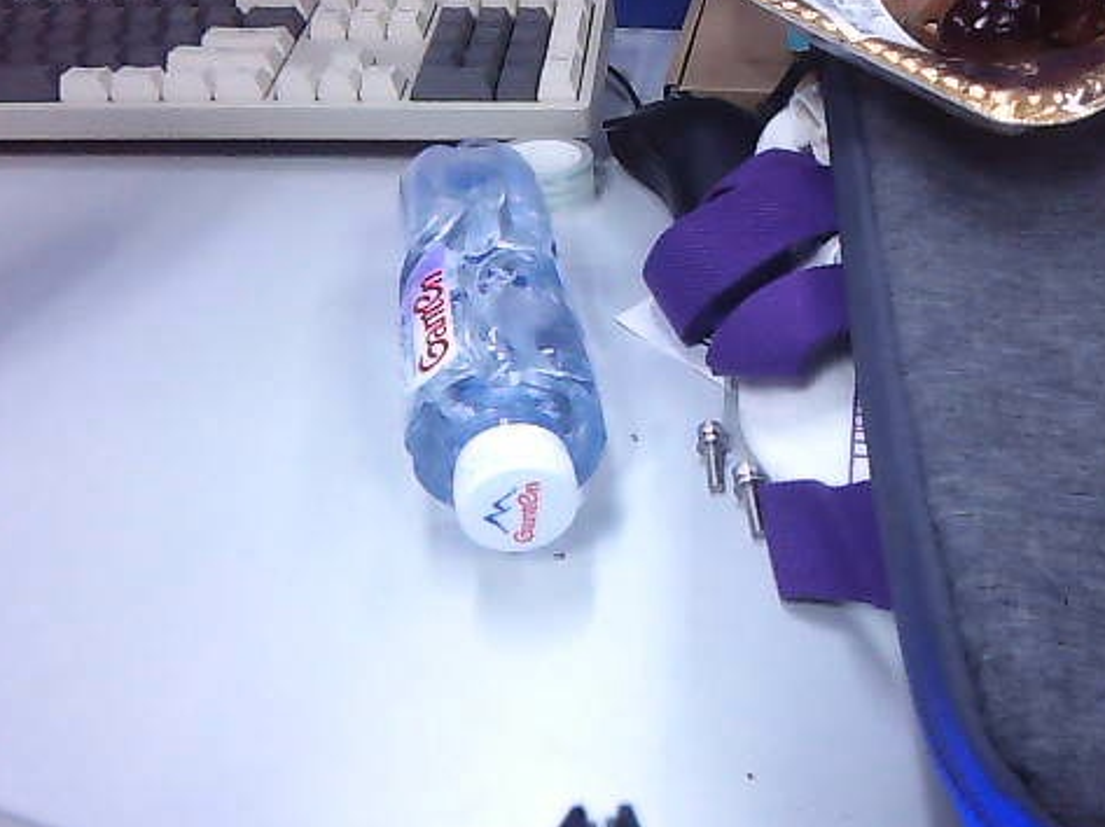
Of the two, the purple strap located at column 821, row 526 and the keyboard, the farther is the keyboard.
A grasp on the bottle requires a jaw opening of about 2 inches.
